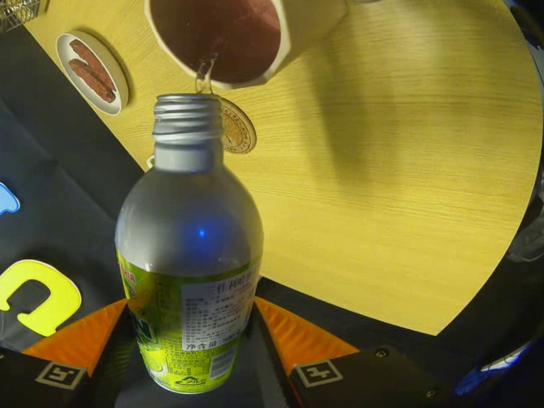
Q: Estimate the camera's range to the silver bottle located at column 188, row 243. Reply in plain English.
A: Depth: 3.3 in.
Q: How far back from the lens is the point at column 292, row 241? Reply in plain English.
A: Somewhere near 18.9 in.
Q: Give the depth of the wooden table located at column 399, row 161 relative to the camera. Reply in plain English.
A: Maybe 9.3 in.
Q: the depth at the point at column 370, row 269? Reply in plain English.
A: I'd say 16.6 in.
Q: Guess how far the point at column 71, row 135 is from the lens. Reply in plain English.
A: Maybe 21.9 in.
Q: If you stretched a string from the silver bottle located at column 188, row 243 straight to the wooden table located at column 399, row 161, how long would it be? Reply in plain English.
A: Approximately 8.7 in.
Q: Depth to the point at column 317, row 191, please. Reply in plain English.
A: I'd estimate 13.2 in.
